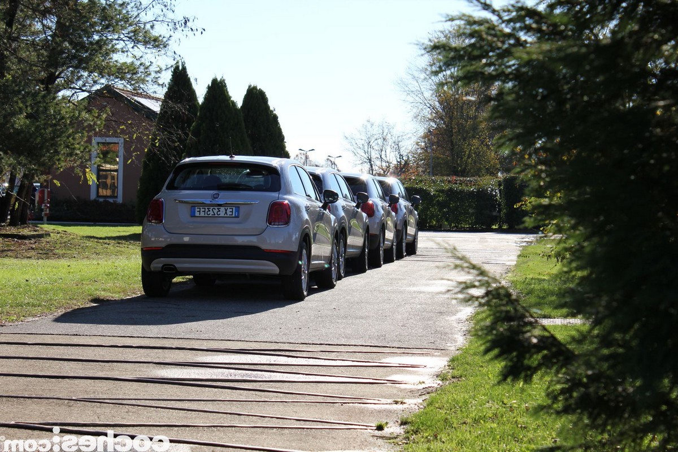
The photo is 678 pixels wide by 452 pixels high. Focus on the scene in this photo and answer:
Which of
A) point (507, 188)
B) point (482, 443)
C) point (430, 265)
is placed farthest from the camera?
point (507, 188)

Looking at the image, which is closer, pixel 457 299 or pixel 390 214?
pixel 457 299

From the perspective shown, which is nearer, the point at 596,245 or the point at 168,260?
the point at 596,245

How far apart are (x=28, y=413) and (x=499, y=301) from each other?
10.0 feet

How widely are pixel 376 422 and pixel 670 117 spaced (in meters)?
2.92

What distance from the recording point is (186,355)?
6711 mm

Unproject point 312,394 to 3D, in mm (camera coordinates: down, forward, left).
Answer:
(1075, 5465, 167)

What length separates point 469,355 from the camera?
22.7 feet

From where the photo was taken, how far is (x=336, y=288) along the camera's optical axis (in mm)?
12664

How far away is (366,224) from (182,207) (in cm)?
600

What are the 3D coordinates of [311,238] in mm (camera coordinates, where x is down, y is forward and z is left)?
(158, 11148, 364)

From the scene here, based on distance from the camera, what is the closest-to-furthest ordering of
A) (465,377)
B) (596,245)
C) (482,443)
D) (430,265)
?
(596,245), (482,443), (465,377), (430,265)

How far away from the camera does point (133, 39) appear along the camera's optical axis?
19859 millimetres

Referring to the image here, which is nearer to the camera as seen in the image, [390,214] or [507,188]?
[390,214]

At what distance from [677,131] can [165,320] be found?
7.12 metres

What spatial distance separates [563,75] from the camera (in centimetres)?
244

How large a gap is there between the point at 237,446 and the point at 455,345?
3.84 metres

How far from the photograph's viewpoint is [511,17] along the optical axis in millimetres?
2707

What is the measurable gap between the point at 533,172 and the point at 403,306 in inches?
305

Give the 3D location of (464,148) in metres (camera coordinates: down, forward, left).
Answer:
(-5.62, 62.47, -9.16)

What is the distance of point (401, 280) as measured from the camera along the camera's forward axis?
14.1 meters

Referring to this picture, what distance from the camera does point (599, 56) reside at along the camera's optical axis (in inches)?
92.0

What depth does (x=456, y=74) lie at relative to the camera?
9.34 feet
